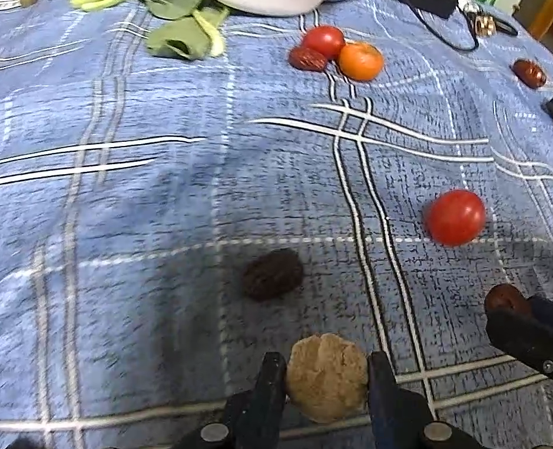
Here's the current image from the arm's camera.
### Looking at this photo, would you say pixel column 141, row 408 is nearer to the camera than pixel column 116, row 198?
yes

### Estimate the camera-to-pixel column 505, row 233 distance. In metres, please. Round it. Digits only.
0.18

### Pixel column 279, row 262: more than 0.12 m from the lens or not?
yes

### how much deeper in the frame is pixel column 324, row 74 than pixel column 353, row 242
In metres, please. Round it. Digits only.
0.07

